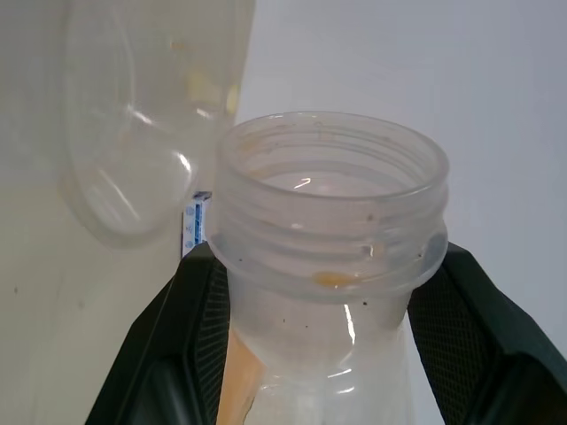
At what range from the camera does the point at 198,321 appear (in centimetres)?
6.3

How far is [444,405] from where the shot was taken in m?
0.07

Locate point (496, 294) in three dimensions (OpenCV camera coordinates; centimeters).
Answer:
(4.2, 1.6, 6.6)

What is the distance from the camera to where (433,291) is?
0.242 feet

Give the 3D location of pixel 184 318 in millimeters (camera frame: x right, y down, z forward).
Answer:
(-17, 19, 63)

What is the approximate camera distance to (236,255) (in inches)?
2.94

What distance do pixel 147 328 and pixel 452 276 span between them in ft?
0.20

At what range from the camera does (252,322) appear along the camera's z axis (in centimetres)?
8.4

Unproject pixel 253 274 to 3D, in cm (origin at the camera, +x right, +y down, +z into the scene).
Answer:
(-0.5, 1.3, 7.3)

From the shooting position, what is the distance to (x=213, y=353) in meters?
0.07

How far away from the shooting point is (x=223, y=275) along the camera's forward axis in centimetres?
7.4

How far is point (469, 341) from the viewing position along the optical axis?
64 millimetres

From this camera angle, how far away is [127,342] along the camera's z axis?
0.203 feet
